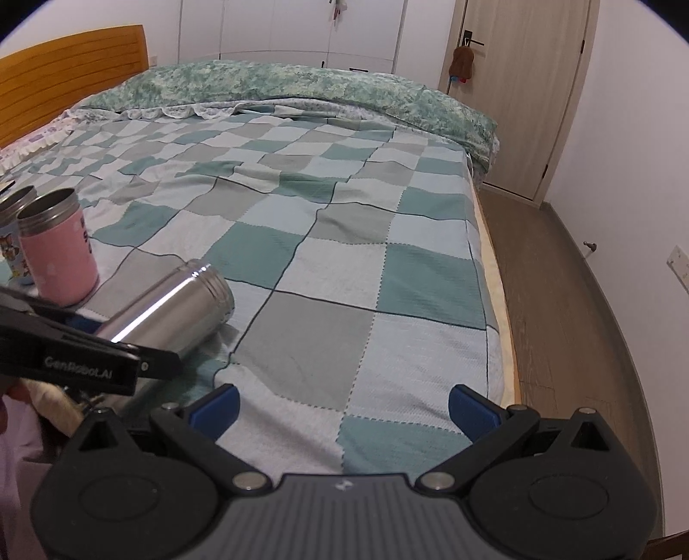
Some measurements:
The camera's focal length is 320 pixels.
Which object, the checked blanket near (x=345, y=259) or the surface at (x=407, y=429), has more distance to the camera? -> The checked blanket near (x=345, y=259)
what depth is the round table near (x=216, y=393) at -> I can't tell, because I don't see any round table.
How far back from the lens is the surface at (x=543, y=272)? -> 139.1cm
Distance of the surface at (x=203, y=339) from the lens? -> 23.0cm
Work out how far the surface at (x=337, y=511) is from the steel cup near (x=172, y=310). -> 20.0cm
